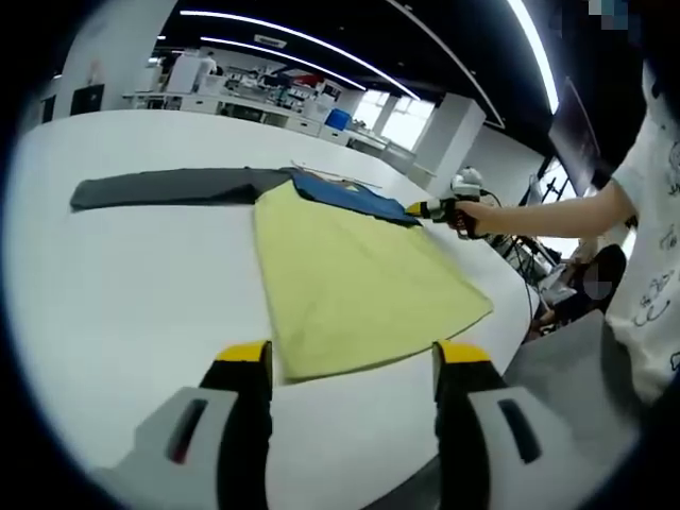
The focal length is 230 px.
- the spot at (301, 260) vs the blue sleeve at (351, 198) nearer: The spot at (301, 260).
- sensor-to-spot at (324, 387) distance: 13.8 cm.
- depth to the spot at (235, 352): 9.0 cm.
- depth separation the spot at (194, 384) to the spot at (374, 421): 3.1 cm.
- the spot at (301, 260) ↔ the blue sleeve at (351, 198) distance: 25.6 cm.
